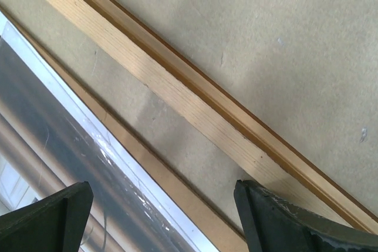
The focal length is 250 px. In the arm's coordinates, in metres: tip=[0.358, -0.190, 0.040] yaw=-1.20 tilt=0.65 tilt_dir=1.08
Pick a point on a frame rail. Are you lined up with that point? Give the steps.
Frame rail: pixel (207, 106)
Spot straight below the gripper: (180, 171)
Gap right in the image ≈ 0.018 m
Gap up in the image ≈ 0.048 m
Image right, in the arm's axes = (cos(yaw), sin(yaw)) = (cos(-1.20), sin(-1.20)) = (0.362, -0.932)
Image up, in the arm's axes = (-sin(yaw), cos(yaw)) = (0.932, 0.362)
Move = gap right × image right + gap up × image up = 0.018 × (0.362, -0.932) + 0.048 × (0.932, 0.362) = (0.051, 0.001) m
Target = tip + move = (0.358, -0.190) + (0.051, 0.001) = (0.409, -0.189) m
Distance to move = √(0.051² + 0.001²) = 0.051 m
Lined up (within 0.02 m)? 0.051 ≥ 0.02, so no
